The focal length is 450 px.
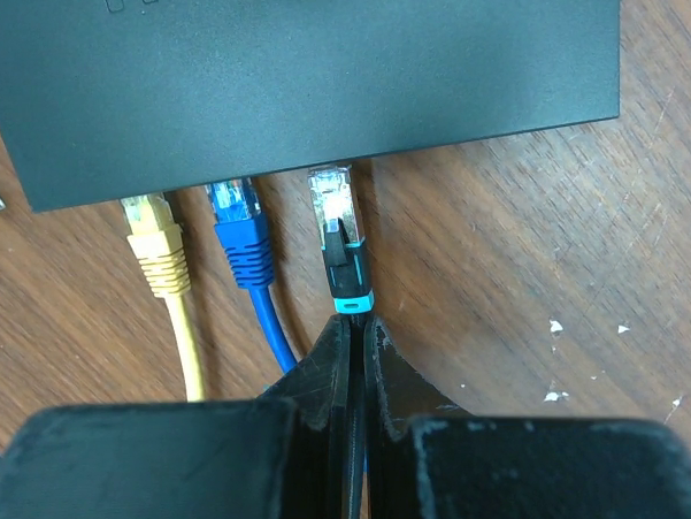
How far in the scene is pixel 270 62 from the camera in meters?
0.107

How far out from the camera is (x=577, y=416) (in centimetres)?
14.7

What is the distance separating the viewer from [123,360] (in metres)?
0.180

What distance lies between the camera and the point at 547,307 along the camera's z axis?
13.8 centimetres

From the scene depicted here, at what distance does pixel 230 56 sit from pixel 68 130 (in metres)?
0.051

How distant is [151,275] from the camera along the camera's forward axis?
5.70 inches

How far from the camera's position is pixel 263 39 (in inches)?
4.17

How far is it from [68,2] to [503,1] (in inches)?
4.04

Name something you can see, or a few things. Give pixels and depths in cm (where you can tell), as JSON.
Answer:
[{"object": "teal-banded plug", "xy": [339, 231], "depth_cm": 12.5}, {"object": "blue cable", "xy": [252, 260]}]

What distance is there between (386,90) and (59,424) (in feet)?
0.302

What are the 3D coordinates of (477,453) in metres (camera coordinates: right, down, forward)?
(0.009, 0.014, 0.031)

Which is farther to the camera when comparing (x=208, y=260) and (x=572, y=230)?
(x=208, y=260)

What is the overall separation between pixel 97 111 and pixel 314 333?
0.092 metres

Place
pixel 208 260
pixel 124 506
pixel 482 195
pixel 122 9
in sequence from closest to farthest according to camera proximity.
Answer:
pixel 124 506, pixel 122 9, pixel 482 195, pixel 208 260

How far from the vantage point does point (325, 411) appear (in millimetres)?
73

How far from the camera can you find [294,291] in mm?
154

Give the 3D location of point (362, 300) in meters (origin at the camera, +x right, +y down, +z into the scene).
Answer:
(0.005, 0.012, 0.132)

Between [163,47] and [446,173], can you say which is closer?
[163,47]
